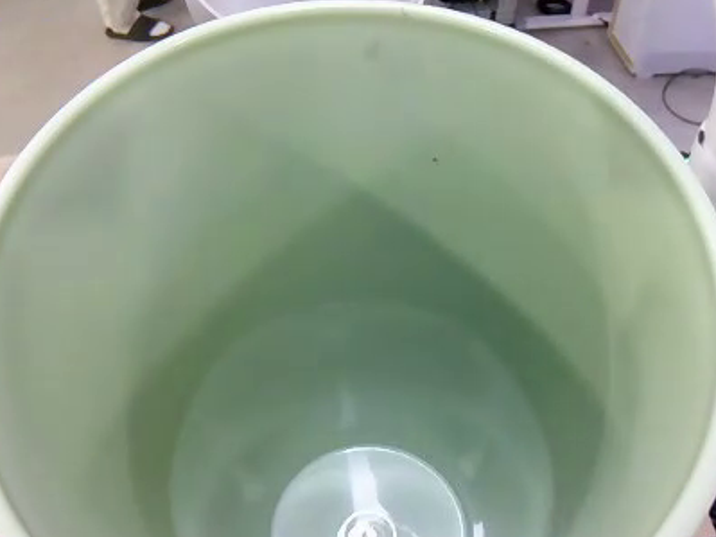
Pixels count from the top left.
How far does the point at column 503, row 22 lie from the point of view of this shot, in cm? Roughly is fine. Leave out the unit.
204
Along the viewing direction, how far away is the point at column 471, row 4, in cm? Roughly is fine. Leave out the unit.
202
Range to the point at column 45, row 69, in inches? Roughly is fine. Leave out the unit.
88
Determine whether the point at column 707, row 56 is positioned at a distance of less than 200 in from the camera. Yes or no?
yes
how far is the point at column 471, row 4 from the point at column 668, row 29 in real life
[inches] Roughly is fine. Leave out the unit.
26
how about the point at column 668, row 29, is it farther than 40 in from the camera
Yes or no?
yes
